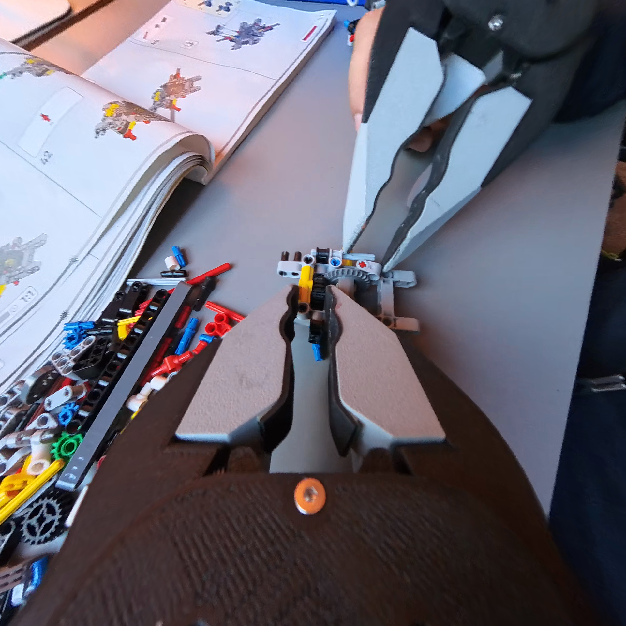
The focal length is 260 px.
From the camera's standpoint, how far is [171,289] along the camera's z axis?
181 mm

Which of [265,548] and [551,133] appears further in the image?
[551,133]

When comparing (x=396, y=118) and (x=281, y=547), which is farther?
(x=396, y=118)

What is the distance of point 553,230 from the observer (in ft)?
0.636

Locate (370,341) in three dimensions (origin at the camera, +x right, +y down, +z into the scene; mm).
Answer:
(20, 10, 93)

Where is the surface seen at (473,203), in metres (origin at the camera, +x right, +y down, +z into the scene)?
(0.125, -0.085, 0.204)

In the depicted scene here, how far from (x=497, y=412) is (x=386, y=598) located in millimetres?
145

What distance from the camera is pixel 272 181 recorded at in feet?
0.709

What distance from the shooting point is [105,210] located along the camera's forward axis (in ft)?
0.574

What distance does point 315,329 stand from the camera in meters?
0.147

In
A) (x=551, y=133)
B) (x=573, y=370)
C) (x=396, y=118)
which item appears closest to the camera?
(x=396, y=118)

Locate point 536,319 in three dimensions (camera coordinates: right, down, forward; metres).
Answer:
(0.144, 0.004, 0.169)

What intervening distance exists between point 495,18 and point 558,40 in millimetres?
30

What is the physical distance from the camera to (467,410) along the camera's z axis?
7.0 centimetres

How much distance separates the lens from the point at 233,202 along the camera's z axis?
208mm

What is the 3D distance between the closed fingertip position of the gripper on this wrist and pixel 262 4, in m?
0.394

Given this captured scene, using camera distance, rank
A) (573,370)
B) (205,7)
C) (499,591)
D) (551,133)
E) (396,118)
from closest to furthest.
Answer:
1. (499,591)
2. (396,118)
3. (573,370)
4. (551,133)
5. (205,7)

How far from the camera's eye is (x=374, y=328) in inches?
3.93

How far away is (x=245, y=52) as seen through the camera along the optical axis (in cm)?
27.6

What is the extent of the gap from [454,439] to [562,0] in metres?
0.184

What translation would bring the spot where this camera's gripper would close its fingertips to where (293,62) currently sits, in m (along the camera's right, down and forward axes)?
(-0.019, -0.241, 0.116)

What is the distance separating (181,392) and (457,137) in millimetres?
165

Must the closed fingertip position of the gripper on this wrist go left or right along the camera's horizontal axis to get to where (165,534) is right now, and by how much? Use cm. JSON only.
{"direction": "left", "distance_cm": 2.5}

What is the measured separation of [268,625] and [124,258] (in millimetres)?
203

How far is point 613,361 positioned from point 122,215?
34.0 cm

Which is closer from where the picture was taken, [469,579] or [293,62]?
[469,579]

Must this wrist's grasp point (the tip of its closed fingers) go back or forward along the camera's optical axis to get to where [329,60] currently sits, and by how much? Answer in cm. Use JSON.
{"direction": "forward", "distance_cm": 12.5}
